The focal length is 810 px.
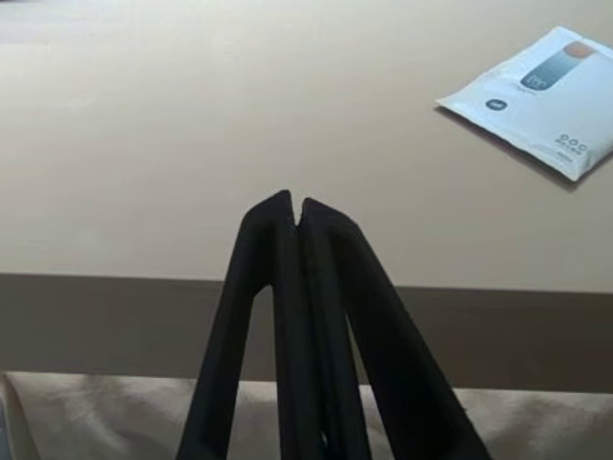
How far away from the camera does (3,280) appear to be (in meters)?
0.409

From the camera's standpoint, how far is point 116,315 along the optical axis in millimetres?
427

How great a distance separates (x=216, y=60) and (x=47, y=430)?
401 millimetres

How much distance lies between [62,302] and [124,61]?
0.643ft

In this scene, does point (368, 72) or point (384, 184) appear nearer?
point (384, 184)

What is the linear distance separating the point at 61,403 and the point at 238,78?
376 millimetres

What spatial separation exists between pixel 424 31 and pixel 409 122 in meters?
0.102

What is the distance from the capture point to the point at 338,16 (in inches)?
23.14

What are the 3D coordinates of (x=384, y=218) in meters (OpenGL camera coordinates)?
(0.040, 0.006, -0.445)

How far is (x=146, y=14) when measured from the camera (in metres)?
0.586

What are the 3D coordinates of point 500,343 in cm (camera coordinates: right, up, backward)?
(10.2, -6.1, -44.3)

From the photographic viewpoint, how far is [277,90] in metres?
0.525

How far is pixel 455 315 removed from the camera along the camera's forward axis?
0.426m

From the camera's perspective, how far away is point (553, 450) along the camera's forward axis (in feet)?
2.407

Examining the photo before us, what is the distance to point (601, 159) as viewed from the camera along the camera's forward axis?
48.6cm

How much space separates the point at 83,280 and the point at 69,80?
17.7 centimetres

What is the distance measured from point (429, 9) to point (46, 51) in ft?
0.893

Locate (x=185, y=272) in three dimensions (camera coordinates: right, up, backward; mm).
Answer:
(-63, -22, -411)

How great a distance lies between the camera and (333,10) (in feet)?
1.946
